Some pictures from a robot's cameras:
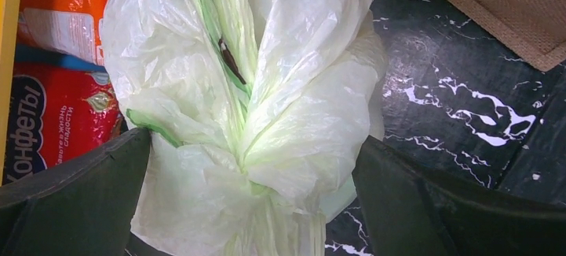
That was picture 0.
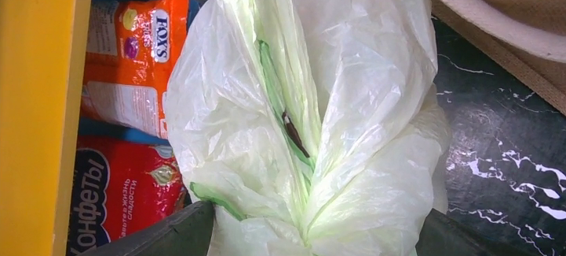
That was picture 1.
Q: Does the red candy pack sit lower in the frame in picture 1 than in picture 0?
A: Yes.
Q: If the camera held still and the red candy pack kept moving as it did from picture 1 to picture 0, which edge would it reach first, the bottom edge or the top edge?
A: The top edge.
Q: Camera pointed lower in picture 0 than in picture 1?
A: Yes.
